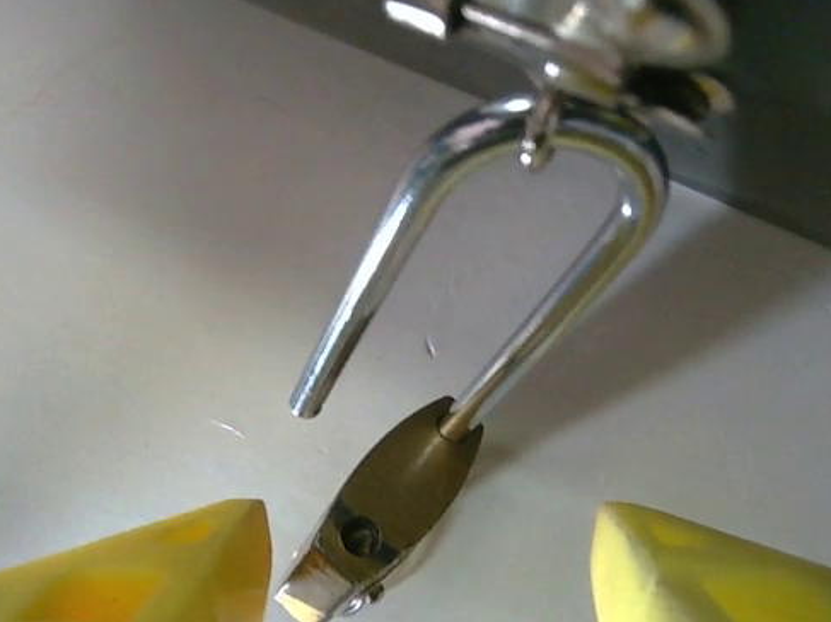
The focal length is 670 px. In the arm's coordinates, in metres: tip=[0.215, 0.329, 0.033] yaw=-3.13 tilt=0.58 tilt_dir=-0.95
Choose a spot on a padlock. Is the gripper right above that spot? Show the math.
Padlock: pixel (395, 489)
Going straight down, the gripper lands at: (432, 534)
Offset right in the image ≈ -0.002 m
Offset up in the image ≈ 0.008 m
Image right, in the arm's axes = (cos(yaw), sin(yaw)) = (cos(-3.13), sin(-3.13)) = (-1.000, -0.012)
Image up, in the arm's axes = (-sin(yaw), cos(yaw)) = (0.012, -1.000)
Move = offset right · image right + offset up · image up = -0.002 · (-1.000, -0.012) + 0.008 · (0.012, -1.000) = (0.002, -0.008) m
Goal = tip + move = (0.215, 0.329) + (0.002, -0.008) = (0.217, 0.321) m
Distance to move = √(0.002² + (-0.008)²) = 0.008 m
Lined up (within 0.02 m)? 0.008 < 0.02, so yes
